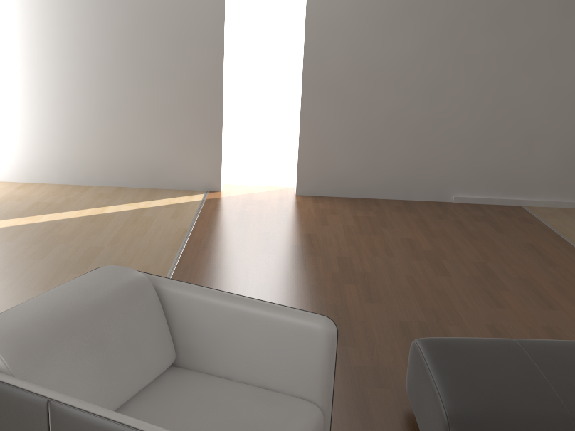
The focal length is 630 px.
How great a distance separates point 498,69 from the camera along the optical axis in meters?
5.63

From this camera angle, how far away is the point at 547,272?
14.1ft

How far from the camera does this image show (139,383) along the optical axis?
2028 millimetres

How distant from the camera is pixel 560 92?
569 centimetres

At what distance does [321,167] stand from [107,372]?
4164 millimetres

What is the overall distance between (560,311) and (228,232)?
2.37 metres

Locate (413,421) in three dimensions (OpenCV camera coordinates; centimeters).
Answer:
(52, 85, 260)

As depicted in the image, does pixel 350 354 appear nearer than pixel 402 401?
No

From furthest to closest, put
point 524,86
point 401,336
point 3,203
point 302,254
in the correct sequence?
point 524,86 > point 3,203 > point 302,254 > point 401,336

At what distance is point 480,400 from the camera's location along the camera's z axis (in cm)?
216

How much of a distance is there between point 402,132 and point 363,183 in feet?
1.94

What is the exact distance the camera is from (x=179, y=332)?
2.21 m

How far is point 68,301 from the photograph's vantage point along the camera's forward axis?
191 centimetres

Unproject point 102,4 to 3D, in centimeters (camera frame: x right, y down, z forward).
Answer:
(-160, -182, 545)

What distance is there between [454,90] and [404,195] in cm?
107

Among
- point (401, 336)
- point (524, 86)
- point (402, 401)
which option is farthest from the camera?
point (524, 86)

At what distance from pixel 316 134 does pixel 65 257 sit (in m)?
2.58

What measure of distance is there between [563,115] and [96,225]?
422 centimetres

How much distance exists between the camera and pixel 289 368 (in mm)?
2054

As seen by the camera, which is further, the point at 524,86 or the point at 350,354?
the point at 524,86

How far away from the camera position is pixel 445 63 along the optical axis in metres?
5.61

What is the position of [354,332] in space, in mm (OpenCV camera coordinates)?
(355, 618, 3331)

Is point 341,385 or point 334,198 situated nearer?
point 341,385
